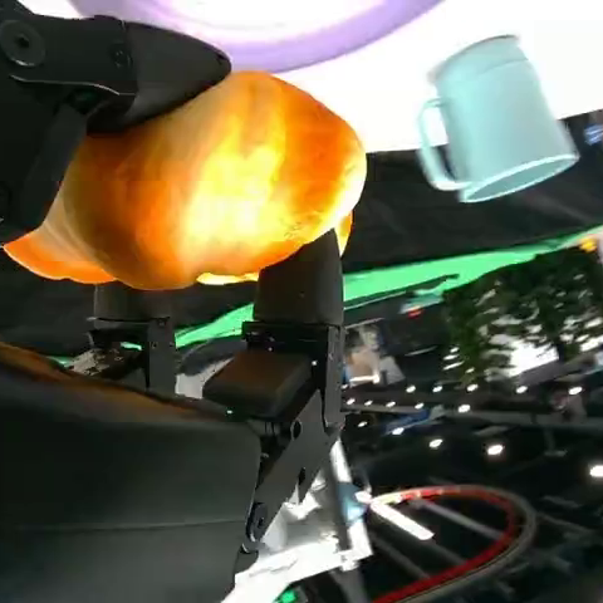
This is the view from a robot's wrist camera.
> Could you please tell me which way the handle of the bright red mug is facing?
The mug is actually a pale blue-green, not bright red, and its handle is on the left side in the photo.
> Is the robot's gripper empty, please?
No, it isn't.
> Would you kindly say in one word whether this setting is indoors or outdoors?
Indoors
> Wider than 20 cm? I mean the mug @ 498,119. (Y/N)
N.
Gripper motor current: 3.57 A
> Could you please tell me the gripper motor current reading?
The gripper motor current is 3.57 A.
